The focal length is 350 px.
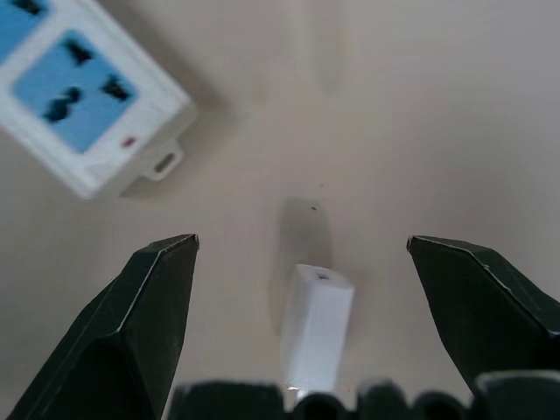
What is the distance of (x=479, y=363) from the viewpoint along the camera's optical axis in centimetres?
7.3

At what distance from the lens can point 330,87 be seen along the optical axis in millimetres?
174

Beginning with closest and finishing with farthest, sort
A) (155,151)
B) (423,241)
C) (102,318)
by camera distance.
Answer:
(102,318) < (423,241) < (155,151)

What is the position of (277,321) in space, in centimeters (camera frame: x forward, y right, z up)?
(17.9, 0.1, -5.8)

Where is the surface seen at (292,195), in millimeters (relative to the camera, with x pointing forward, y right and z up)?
(175, 9, 7)

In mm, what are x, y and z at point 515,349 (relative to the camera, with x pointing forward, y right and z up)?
(63, 44, -26)

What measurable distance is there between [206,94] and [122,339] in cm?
13.1

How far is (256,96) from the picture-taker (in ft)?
0.554

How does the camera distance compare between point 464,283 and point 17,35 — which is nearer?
point 464,283

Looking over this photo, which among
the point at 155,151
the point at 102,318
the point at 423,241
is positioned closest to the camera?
the point at 102,318

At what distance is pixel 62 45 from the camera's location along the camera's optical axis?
0.409 ft

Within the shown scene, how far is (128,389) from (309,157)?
5.33 inches

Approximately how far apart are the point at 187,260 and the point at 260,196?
0.267 feet

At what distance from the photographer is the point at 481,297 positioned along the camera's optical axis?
0.071m

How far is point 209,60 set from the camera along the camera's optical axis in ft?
0.534

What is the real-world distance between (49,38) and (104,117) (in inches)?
1.30

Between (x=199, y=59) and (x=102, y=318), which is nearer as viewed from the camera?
(x=102, y=318)

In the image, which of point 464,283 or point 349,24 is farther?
point 349,24

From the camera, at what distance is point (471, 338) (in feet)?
0.244

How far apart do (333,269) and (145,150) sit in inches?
4.24

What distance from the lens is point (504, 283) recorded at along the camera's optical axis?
0.218ft

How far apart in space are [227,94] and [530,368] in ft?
0.496

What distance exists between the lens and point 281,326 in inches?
7.05
